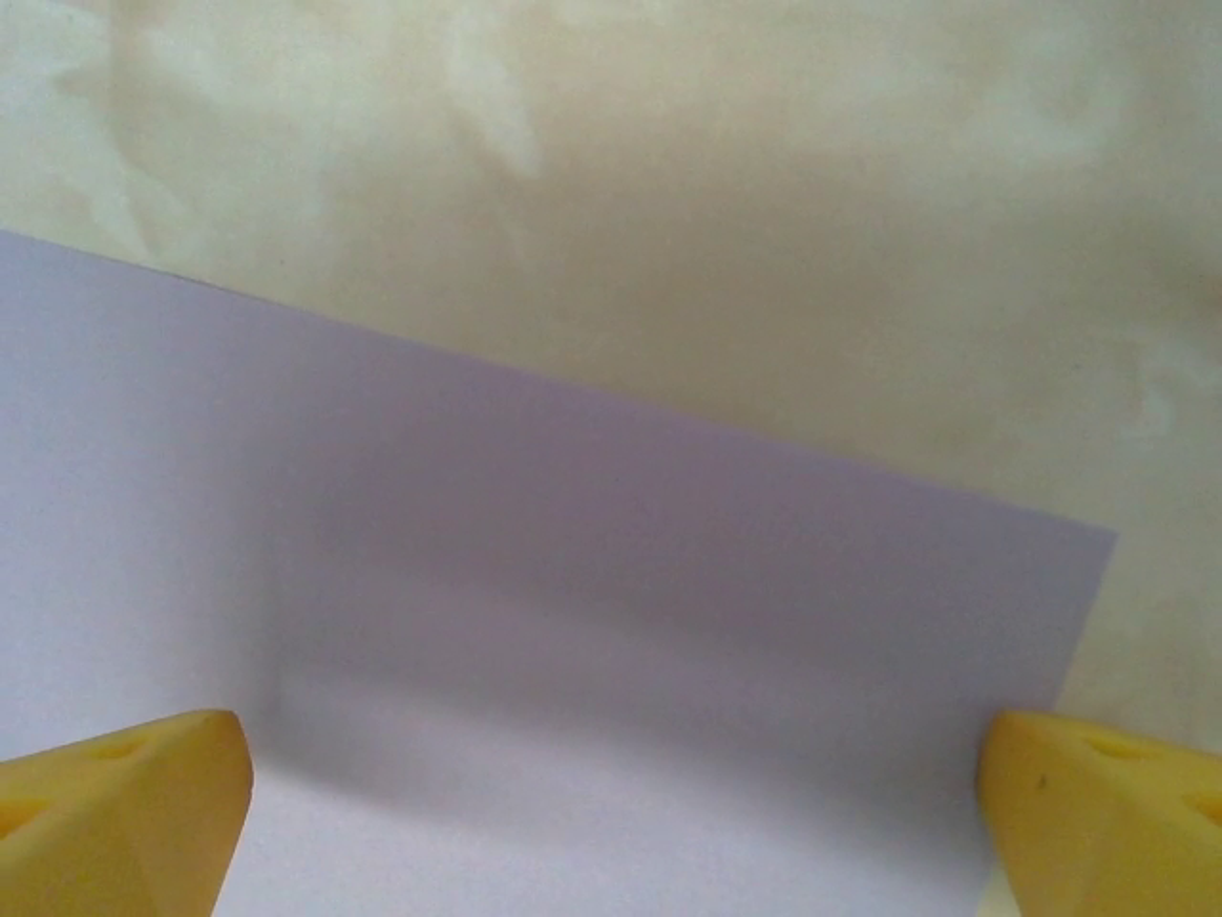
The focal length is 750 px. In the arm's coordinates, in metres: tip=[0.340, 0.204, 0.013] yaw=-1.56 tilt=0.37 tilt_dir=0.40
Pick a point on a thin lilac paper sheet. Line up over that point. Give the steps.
Thin lilac paper sheet: at (558, 648)
Going straight down, the gripper lands at: (622, 731)
Gap right in the picture ≈ -0.009 m
Gap up in the picture ≈ 0.011 m
Picture right, in the arm's axes = (cos(yaw), sin(yaw)) = (cos(-1.56), sin(-1.56)) = (0.011, -1.000)
Picture up, in the arm's axes = (-sin(yaw), cos(yaw)) = (1.000, 0.011)
Move = gap right × picture right + gap up × picture up = -0.009 × (0.011, -1.000) + 0.011 × (1.000, 0.011) = (0.011, 0.009) m
Goal = tip + move = (0.340, 0.204) + (0.011, 0.009) = (0.351, 0.213) m
Length of the move = √(0.011² + 0.009²) = 0.014 m
Lined up before the move (within 0.02 m)? 0.014 < 0.02, so yes
